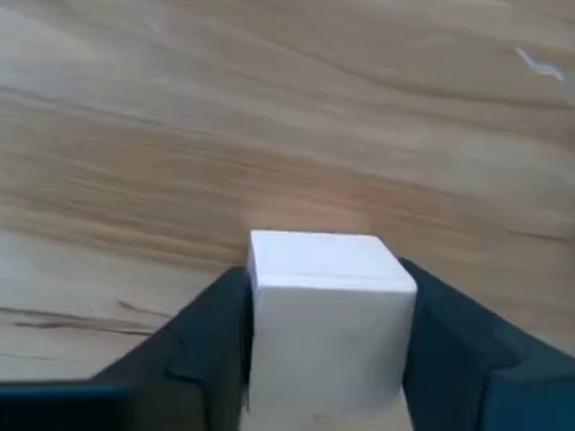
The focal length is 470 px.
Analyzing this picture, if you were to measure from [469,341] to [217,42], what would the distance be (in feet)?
0.27

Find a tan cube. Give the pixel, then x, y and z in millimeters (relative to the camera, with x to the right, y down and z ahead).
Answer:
(329, 322), at (8, 20, 90)

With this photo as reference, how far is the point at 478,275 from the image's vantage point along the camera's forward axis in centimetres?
14.0

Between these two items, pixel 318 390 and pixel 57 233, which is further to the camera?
pixel 57 233

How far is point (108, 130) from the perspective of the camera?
0.364ft

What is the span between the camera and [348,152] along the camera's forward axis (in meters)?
0.12

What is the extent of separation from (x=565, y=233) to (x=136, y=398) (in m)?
0.14

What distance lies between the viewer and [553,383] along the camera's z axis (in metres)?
0.05

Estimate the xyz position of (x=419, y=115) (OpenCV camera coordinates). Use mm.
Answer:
(34, -26, 121)

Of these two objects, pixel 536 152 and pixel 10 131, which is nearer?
pixel 10 131

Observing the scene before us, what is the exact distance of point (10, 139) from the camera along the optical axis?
0.355 feet

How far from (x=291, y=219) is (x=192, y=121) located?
3.6cm

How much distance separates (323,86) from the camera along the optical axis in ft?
0.38

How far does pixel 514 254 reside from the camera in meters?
0.14

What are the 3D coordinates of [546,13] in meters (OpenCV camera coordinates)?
(0.065, -0.050, 0.118)

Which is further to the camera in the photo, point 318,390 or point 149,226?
point 149,226

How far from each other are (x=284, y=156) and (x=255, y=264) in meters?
0.04

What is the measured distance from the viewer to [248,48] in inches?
4.33
